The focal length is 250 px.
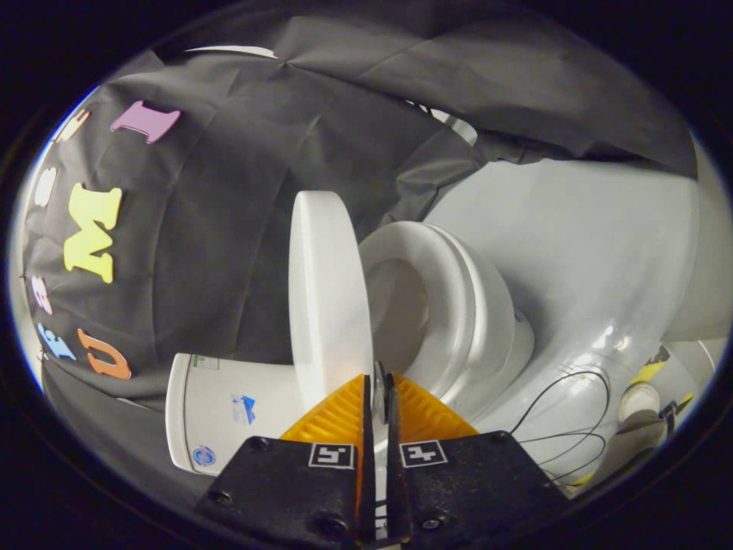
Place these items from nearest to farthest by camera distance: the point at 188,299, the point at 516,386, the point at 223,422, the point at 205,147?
the point at 223,422
the point at 516,386
the point at 205,147
the point at 188,299

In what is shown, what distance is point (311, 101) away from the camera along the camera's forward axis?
642 mm

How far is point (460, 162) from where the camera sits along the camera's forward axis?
79.4cm

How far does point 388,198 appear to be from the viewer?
101.8 centimetres

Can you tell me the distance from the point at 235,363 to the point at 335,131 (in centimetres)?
92.2

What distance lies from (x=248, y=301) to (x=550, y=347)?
1.065 metres

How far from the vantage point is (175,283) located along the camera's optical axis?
750 millimetres

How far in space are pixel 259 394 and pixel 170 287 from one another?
0.662 meters

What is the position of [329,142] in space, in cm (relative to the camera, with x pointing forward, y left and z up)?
(80.0, 14.6, 57.7)

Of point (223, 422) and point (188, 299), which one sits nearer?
point (223, 422)

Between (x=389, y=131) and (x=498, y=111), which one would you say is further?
(x=389, y=131)

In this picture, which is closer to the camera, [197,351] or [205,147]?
[205,147]

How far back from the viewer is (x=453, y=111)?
505 millimetres

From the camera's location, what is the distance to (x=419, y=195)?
95.9 centimetres

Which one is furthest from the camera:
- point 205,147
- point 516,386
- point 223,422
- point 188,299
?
point 188,299

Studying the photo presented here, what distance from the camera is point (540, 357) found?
0.421m

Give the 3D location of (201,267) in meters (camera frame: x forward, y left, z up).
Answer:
(0.802, 0.646, 0.035)

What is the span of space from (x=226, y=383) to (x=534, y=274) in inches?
30.82

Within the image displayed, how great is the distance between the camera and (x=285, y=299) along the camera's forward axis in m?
1.051

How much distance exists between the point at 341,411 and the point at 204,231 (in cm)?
93.3

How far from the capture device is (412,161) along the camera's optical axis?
0.868m

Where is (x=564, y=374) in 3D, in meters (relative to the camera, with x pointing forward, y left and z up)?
(0.351, -0.421, -0.244)

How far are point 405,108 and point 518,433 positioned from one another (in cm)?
117.5
